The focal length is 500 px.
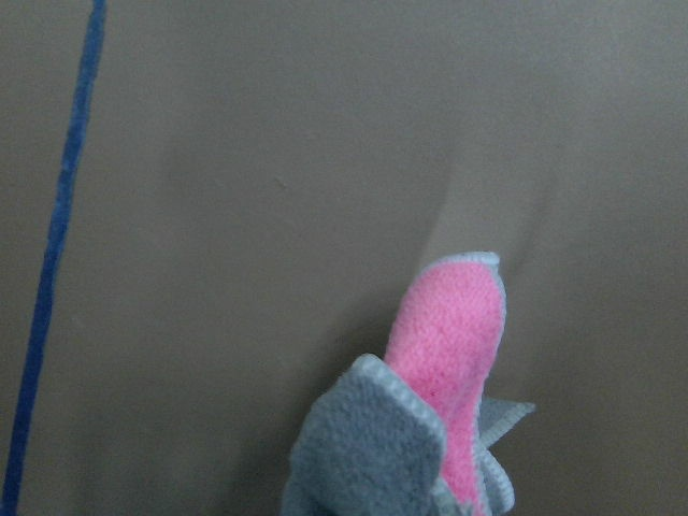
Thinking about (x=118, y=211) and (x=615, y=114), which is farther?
(x=118, y=211)

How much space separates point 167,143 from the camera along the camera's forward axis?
24.9 cm

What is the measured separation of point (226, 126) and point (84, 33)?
83 mm

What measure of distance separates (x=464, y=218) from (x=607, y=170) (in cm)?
7.1

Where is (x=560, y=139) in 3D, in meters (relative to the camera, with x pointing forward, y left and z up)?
(0.236, -0.102, 0.056)

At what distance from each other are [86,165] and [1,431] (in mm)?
161

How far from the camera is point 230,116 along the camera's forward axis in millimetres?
245

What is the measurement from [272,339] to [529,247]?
5.46 inches

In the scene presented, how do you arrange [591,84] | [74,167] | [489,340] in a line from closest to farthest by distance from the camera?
[489,340]
[591,84]
[74,167]

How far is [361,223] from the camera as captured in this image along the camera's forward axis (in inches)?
9.80

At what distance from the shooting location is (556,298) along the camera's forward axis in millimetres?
248

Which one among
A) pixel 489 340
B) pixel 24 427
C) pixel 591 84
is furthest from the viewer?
pixel 24 427

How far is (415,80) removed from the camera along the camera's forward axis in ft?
0.78

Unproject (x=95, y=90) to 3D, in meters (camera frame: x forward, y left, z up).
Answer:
(0.247, 0.124, 0.082)

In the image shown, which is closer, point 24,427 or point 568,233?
point 568,233

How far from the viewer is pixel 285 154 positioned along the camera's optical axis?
246 millimetres

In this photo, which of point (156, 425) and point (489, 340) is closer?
point (489, 340)

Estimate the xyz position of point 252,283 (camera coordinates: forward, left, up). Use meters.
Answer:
(0.258, 0.048, -0.014)

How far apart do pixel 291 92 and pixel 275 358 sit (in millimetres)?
136

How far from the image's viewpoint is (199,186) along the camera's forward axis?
25.1 centimetres

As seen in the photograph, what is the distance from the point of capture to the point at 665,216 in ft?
0.78

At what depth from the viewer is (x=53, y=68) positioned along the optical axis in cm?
24.6

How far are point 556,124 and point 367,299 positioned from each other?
124mm
